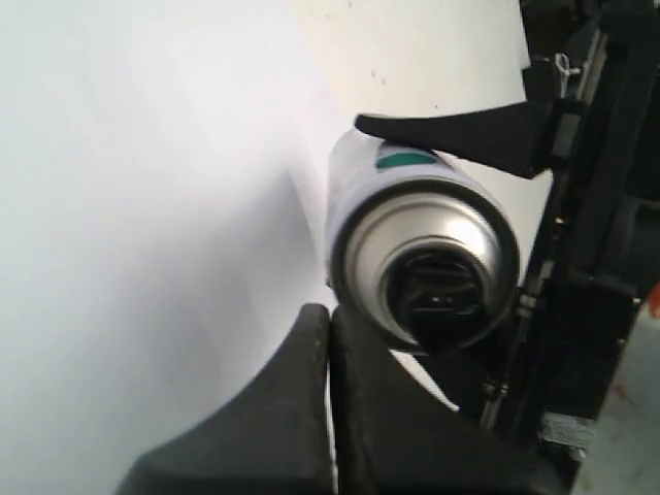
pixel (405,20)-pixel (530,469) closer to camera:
pixel (530,469)
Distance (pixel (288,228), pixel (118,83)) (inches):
4.5
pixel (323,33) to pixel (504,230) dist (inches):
8.8
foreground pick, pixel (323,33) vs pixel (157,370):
pixel (157,370)
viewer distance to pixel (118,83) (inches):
8.3
